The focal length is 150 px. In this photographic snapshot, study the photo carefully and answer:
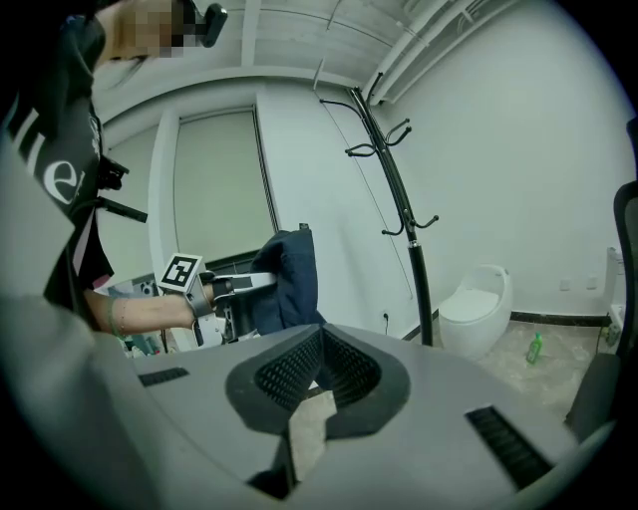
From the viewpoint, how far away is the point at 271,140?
3.138 feet

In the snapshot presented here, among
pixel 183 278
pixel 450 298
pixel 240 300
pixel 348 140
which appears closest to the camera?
pixel 183 278

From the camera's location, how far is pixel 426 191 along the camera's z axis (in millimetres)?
1393

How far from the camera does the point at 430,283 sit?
1365 millimetres

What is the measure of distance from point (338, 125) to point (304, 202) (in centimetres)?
93.1

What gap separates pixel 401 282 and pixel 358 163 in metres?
1.112

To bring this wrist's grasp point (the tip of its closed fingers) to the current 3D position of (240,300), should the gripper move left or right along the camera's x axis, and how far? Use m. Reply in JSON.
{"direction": "left", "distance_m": 0.125}

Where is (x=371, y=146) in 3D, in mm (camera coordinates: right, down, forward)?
(219, -450, 544)

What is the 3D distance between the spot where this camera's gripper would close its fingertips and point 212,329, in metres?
0.165

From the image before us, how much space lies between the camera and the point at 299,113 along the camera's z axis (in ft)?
3.467

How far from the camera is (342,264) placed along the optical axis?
105.6 centimetres

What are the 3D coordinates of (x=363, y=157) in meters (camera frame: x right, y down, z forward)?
(0.400, -0.871, 1.218)

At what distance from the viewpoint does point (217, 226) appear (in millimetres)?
986

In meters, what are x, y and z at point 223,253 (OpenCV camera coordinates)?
(-0.701, 0.005, 0.994)

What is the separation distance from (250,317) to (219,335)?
0.070m

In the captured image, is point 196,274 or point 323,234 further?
point 323,234

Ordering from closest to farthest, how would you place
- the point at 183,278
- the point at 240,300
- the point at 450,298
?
the point at 183,278 → the point at 240,300 → the point at 450,298

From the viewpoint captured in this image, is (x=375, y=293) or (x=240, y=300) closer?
(x=240, y=300)

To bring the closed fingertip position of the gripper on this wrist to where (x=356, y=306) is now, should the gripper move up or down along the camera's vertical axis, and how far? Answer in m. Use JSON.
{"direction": "down", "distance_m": 0.344}

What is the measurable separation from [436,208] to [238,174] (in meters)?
1.944

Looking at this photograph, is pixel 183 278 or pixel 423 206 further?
pixel 423 206

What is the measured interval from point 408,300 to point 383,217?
785 millimetres

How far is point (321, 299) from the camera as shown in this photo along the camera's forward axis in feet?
3.225

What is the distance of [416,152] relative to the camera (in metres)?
1.328

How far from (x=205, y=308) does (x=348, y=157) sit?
139.8 cm

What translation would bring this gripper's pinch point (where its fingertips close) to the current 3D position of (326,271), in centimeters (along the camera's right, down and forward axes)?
(5.3, 7.4, 90.7)

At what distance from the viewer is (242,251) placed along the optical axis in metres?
1.041
